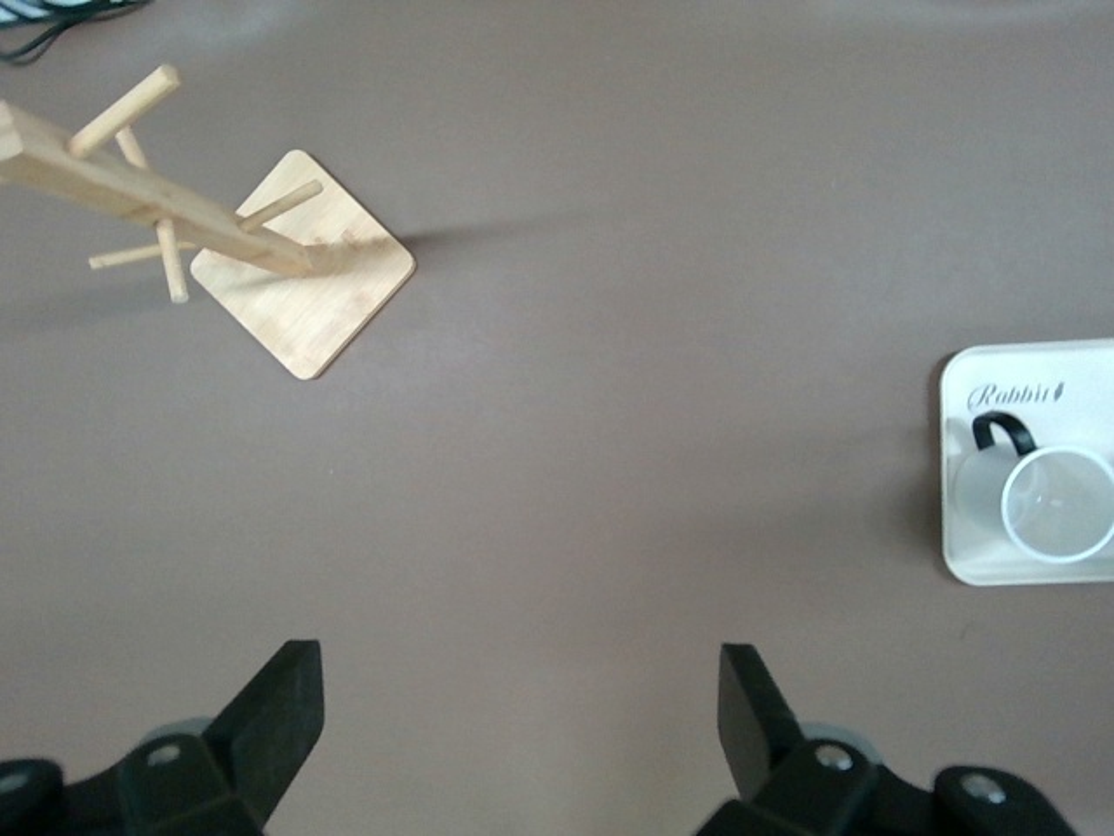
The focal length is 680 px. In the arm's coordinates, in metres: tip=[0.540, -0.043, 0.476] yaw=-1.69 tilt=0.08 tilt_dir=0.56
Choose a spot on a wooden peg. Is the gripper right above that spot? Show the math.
Wooden peg: pixel (164, 79)
Going straight down, the gripper lands at: (578, 477)
Gap right in the image ≈ -0.175 m
Gap up in the image ≈ 0.221 m
Image right, in the arm's axes = (cos(yaw), sin(yaw)) = (cos(-1.69), sin(-1.69)) = (-0.119, -0.993)
Image up, in the arm's axes = (-sin(yaw), cos(yaw)) = (0.993, -0.119)
Move = gap right × image right + gap up × image up = -0.175 × (-0.119, -0.993) + 0.221 × (0.993, -0.119) = (0.240, 0.147) m
New position = tip + move = (0.540, -0.043) + (0.240, 0.147) = (0.780, 0.104) m
Distance to move = √(0.240² + 0.147²) = 0.281 m
Lined up (within 0.02 m)? 0.281 ≥ 0.02, so no
